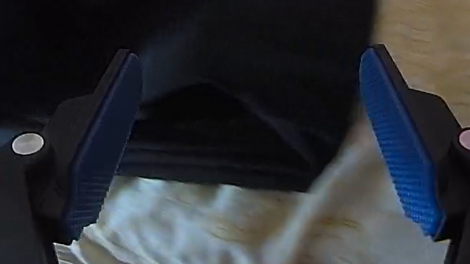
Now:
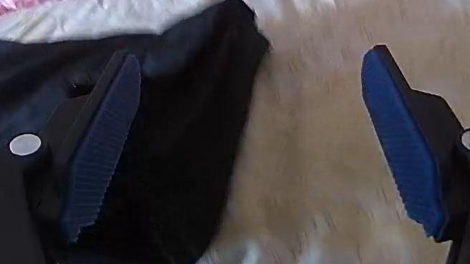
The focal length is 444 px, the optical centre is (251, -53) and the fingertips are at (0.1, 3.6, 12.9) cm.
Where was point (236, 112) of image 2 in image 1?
out of view
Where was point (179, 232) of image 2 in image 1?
[307, 123]
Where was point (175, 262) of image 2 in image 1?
[310, 157]
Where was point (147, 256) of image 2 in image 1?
[274, 155]
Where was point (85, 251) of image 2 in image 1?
[188, 165]
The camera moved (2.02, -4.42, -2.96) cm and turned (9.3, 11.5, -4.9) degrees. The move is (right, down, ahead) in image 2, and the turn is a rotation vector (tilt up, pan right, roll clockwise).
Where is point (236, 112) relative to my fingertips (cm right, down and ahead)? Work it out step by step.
Match in image 1: out of view, so can't triangulate
Depth ≈ 24.7 cm
Right of the camera ≈ -0.9 cm
Down from the camera ≈ 9.7 cm
Offset = (right, down, depth) − fingertips = (-0.9, 9.7, 24.7) − (0.1, 3.6, 12.9) = (-1.0, 6.1, 11.8) cm
Would closing now pinch that exact spot? no
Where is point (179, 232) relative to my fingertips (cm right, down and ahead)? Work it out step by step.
Match in image 1: (307, 123)
Lens distortion: too large to triangulate
Depth ≈ 16.0 cm
Right of the camera ≈ -3.1 cm
Down from the camera ≈ 12.3 cm
Offset = (right, down, depth) − fingertips = (-3.1, 12.3, 16.0) − (0.1, 3.6, 12.9) = (-3.2, 8.7, 3.1) cm
Would closing now pinch that exact spot? no
